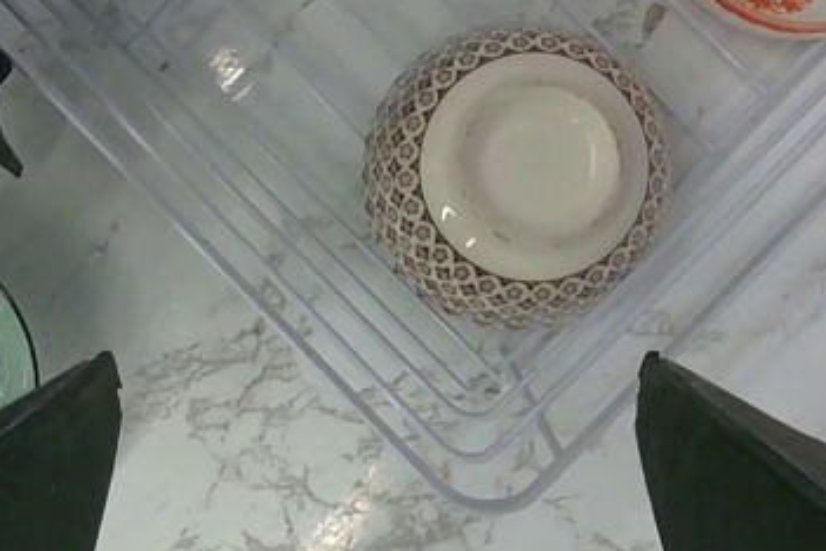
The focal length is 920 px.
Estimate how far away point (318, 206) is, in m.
0.381
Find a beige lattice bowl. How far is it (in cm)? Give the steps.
Pixel: (518, 175)
Edge pixels: (365, 177), (669, 177)
Size in the image = 669 − 365 = 304 px
Physical size ≈ 10.5 cm
Distance from the camera = focal length × physical size / size in the image = 920 × 10.5 / 304 = 31.8 cm
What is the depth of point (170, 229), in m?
0.388
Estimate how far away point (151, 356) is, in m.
0.390
